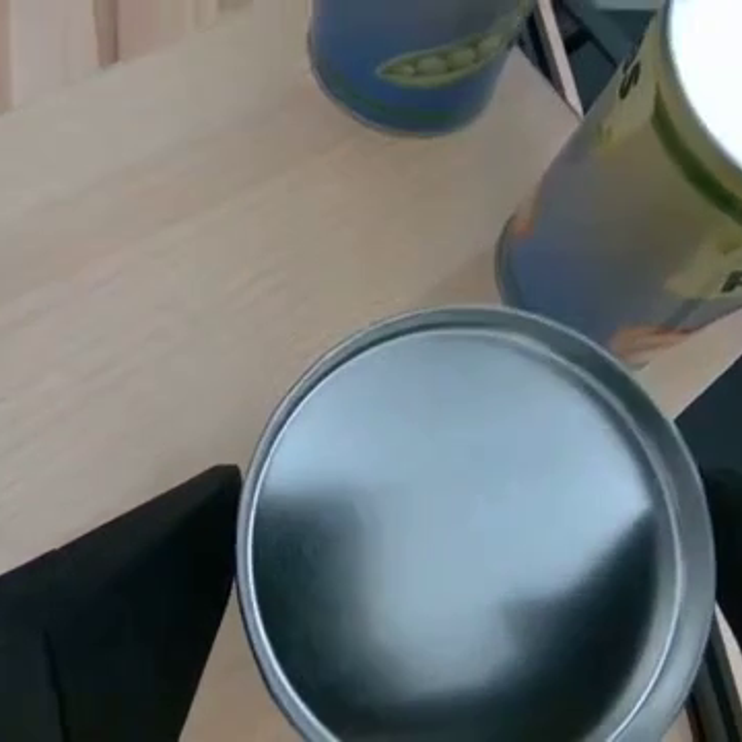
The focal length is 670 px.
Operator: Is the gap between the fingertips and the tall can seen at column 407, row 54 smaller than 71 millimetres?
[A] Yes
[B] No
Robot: [B]
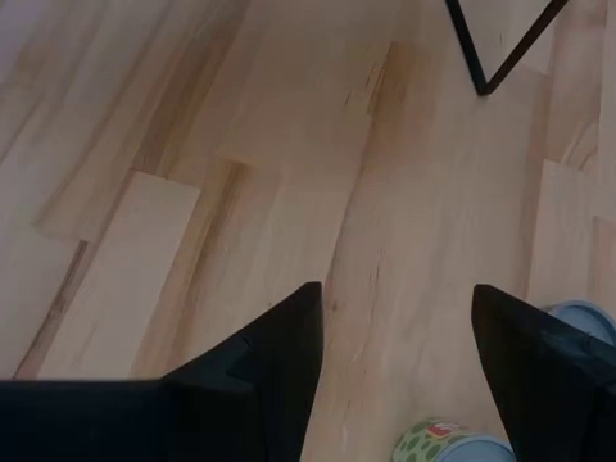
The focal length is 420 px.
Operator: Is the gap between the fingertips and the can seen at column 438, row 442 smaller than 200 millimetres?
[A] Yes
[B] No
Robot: [A]
